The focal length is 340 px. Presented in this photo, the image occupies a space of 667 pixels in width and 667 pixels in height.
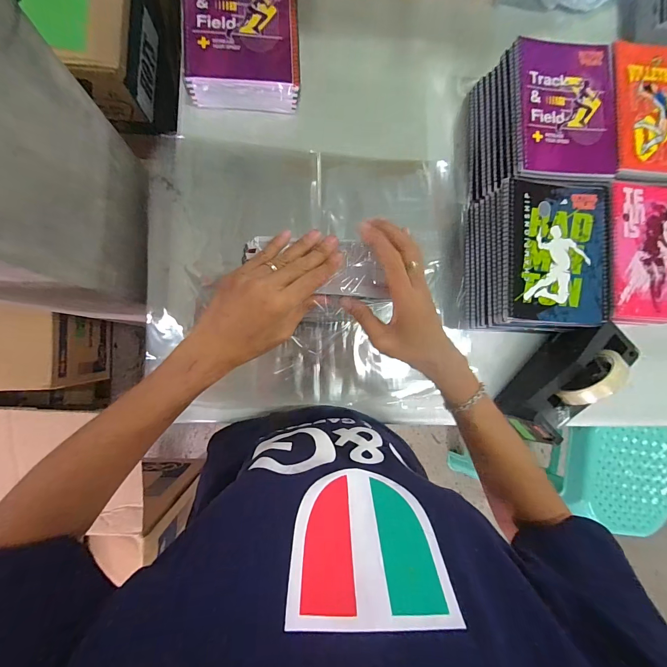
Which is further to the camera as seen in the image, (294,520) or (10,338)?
(10,338)

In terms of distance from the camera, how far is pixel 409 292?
31.8 cm

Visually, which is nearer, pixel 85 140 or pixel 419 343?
pixel 419 343

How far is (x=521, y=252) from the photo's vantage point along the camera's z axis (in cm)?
46.6

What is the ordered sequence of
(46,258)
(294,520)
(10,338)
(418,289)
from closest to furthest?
1. (294,520)
2. (418,289)
3. (46,258)
4. (10,338)

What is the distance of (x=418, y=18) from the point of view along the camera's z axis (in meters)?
0.544

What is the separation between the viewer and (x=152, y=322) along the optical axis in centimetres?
48.7

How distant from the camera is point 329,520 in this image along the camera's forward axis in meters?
0.242

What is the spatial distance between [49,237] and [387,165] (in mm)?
467

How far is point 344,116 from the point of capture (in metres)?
0.531

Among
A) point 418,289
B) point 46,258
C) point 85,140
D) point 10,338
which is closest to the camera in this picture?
point 418,289

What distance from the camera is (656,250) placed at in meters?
0.488

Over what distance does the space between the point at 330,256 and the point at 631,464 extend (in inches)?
37.72

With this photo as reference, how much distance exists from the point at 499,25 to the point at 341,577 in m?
0.820

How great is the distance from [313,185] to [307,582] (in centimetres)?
50.4

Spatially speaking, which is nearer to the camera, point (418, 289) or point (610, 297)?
point (418, 289)

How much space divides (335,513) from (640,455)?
951mm

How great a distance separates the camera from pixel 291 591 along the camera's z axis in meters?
0.195

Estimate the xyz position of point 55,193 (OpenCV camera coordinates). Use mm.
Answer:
(-336, -169, 414)

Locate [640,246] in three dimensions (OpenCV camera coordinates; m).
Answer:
(0.437, -0.123, 0.486)

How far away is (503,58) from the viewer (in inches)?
19.42

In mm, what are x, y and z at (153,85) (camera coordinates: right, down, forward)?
(-379, -523, 720)

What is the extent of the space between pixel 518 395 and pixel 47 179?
26.84 inches
